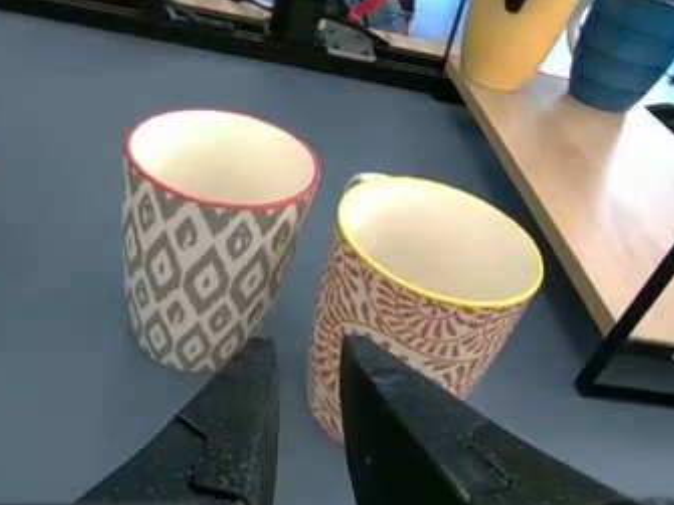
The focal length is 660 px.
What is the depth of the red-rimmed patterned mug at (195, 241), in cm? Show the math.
Physical span ≈ 7.2 cm
Opposite edges: (125, 239), (294, 244)
Span in pixels = √((294 − 125)² + (244 − 239)²) = 169 px
Depth = focal length × physical span ÷ span in pixels = 660 × 7.2 ÷ 169 = 28.1 cm
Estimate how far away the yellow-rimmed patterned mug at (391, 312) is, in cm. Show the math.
Physical span ≈ 7.5 cm
Opposite edges: (318, 296), (508, 338)
Span in pixels = √((508 − 318)² + (338 − 296)²) = 195 px
Depth = focal length × physical span ÷ span in pixels = 660 × 7.5 ÷ 195 = 25.4 cm
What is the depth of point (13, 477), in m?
0.25
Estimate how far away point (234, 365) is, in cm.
9.3
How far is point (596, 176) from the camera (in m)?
0.51
